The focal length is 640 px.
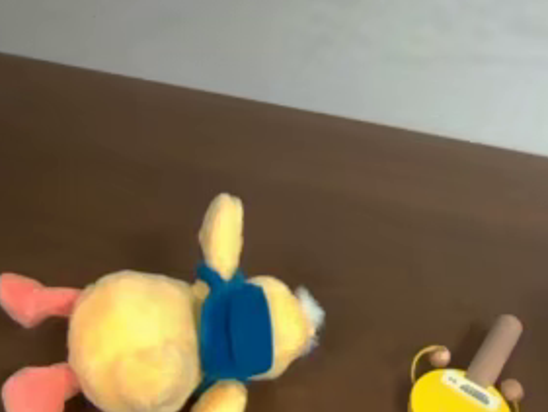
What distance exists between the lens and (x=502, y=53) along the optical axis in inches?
22.38

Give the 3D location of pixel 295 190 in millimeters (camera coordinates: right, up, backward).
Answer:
(17, 13, -495)

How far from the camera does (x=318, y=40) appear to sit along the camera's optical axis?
1.959ft

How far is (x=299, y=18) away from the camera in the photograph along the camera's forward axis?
591 millimetres

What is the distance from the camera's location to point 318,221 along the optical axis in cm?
46.3

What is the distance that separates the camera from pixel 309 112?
2.072ft

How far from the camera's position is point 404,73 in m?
0.60

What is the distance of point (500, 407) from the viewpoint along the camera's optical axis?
1.046ft

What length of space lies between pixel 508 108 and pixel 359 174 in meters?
0.17

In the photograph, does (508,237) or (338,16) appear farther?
(338,16)

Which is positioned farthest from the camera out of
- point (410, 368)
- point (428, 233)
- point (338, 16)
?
point (338, 16)

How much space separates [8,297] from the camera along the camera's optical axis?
0.33m

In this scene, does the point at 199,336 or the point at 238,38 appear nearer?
the point at 199,336

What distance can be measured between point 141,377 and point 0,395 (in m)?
0.08

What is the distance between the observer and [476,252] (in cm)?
45.1

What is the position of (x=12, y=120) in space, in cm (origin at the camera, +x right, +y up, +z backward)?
(-22.4, 7.4, -54.3)

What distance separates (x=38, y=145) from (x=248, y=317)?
0.977ft

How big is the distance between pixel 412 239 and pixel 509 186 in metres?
0.14

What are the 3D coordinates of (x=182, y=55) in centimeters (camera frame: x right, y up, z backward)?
(-9.1, 15.1, -63.3)

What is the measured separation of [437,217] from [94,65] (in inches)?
15.31

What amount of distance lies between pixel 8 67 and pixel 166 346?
47.5 centimetres

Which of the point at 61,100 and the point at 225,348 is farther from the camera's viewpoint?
the point at 61,100

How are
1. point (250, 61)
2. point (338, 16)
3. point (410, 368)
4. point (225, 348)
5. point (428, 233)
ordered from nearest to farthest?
1. point (225, 348)
2. point (410, 368)
3. point (428, 233)
4. point (338, 16)
5. point (250, 61)
